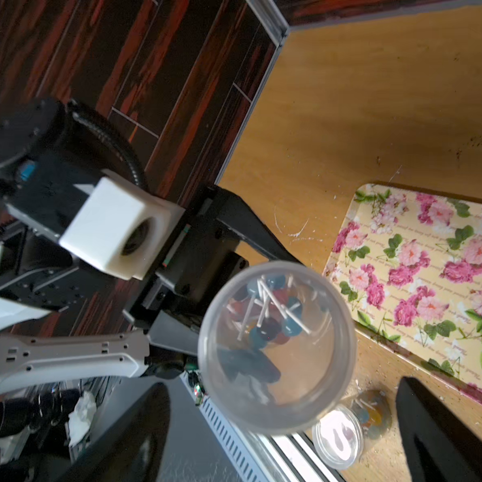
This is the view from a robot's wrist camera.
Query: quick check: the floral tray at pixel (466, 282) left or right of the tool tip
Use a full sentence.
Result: The floral tray lies to the gripper's right.
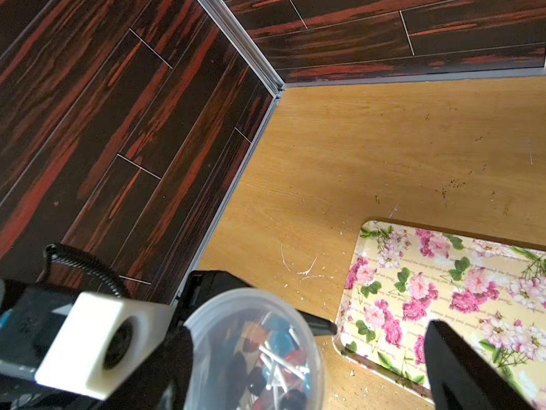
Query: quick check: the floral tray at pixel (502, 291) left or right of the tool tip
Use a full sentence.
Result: The floral tray lies to the gripper's right.
